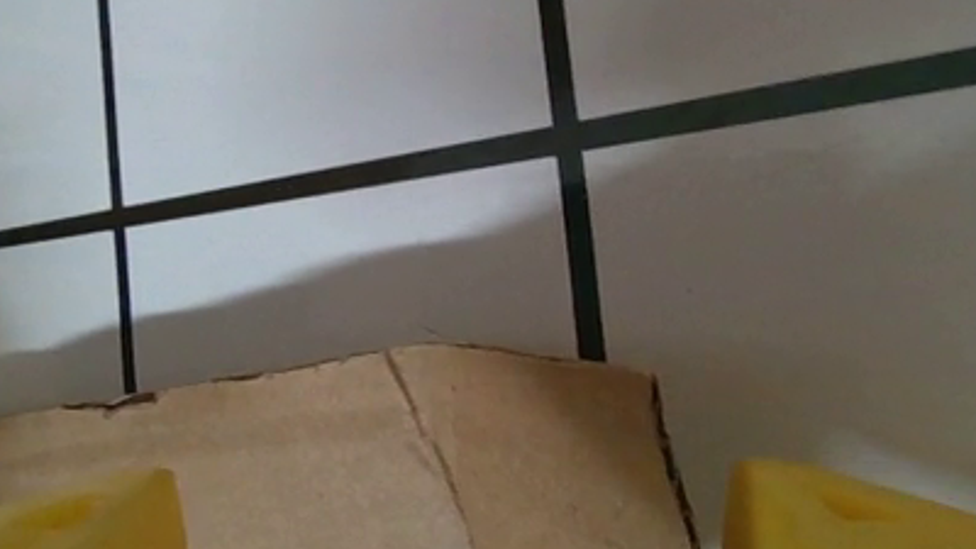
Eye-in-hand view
What move in the plane normal to the approach direction makes the tool tip face the cardboard at pixel (440,538) head-on?
A: left: 0.1 centimetres and down: 3.8 centimetres B: left: 0.1 centimetres and up: 3.8 centimetres
A
Give the along-axis distance from the fingertip plane to the cardboard at pixel (440,538).
A: 5.3 centimetres B: 3.2 centimetres
B
